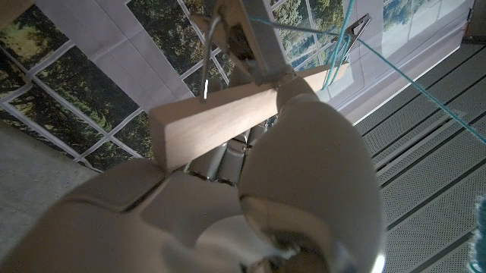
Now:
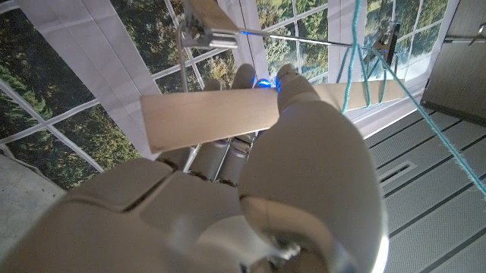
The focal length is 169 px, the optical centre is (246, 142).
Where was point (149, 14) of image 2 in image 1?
[170, 21]
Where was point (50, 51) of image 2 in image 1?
[101, 75]
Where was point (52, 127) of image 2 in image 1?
[113, 138]
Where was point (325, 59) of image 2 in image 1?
[341, 18]
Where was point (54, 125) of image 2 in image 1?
[114, 135]
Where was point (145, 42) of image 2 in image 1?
[170, 47]
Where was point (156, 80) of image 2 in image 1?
[184, 80]
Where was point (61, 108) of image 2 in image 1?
[117, 121]
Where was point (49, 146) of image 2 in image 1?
[114, 153]
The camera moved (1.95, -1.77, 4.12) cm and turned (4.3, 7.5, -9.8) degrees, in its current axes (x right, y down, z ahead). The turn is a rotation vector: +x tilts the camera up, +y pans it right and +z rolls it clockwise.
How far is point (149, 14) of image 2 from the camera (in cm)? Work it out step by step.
Match in image 1: (170, 21)
Lens distortion: small, but non-square pixels can throw off triangulation
Estimated depth ≈ 40.2 cm
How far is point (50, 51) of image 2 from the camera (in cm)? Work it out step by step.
Match in image 1: (101, 75)
Lens distortion: small, but non-square pixels can throw off triangulation
Estimated depth ≈ 37.9 cm
